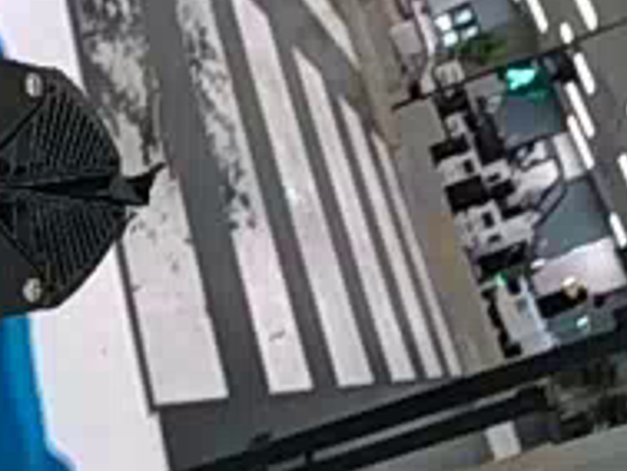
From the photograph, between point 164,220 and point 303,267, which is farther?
point 303,267

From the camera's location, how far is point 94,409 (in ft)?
1.43

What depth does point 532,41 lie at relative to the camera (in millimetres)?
7596

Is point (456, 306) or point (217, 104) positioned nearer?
point (217, 104)

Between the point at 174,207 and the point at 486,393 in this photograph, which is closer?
the point at 486,393

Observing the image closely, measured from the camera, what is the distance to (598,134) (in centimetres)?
810.0

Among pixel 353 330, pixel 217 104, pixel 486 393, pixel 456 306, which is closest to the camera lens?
pixel 486 393

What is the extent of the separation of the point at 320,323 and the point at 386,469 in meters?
0.75

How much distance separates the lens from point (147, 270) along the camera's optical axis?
6.770 feet

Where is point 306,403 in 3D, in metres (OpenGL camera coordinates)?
(-0.022, -0.638, -2.818)

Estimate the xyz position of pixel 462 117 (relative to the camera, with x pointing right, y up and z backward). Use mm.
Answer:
(1762, 1393, -8354)

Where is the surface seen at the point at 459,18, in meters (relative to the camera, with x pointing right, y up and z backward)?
(1.635, 2.436, -7.845)

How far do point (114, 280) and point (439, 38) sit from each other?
7.91 metres

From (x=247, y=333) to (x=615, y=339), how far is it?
1447 mm

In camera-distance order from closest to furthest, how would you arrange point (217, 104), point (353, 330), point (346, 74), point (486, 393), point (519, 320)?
point (486, 393) < point (217, 104) < point (353, 330) < point (346, 74) < point (519, 320)

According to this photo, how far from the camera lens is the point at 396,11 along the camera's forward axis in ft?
25.92

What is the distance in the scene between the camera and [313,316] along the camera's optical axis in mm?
3215

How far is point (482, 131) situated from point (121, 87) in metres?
6.67

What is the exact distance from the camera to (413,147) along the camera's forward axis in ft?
24.07

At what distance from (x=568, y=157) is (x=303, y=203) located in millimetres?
5683

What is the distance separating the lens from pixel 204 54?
3.07 meters

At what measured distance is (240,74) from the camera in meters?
3.44

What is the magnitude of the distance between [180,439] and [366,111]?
4.90 m
